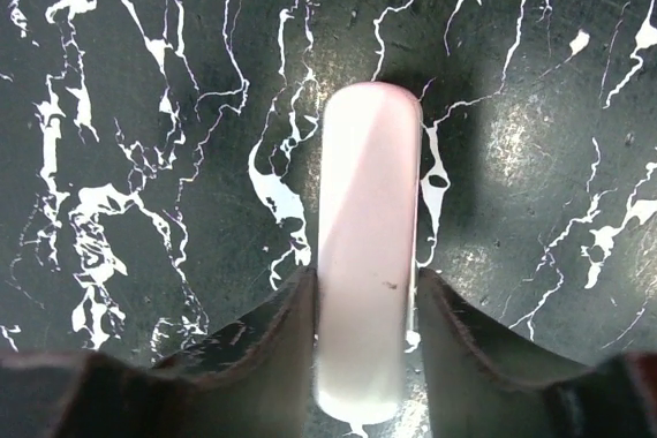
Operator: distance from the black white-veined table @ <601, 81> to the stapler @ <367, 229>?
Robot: 9.4 centimetres
